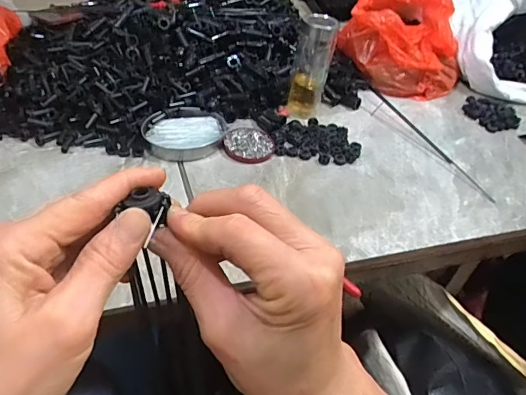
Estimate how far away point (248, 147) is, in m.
0.700
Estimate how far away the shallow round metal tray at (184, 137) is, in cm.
69.7
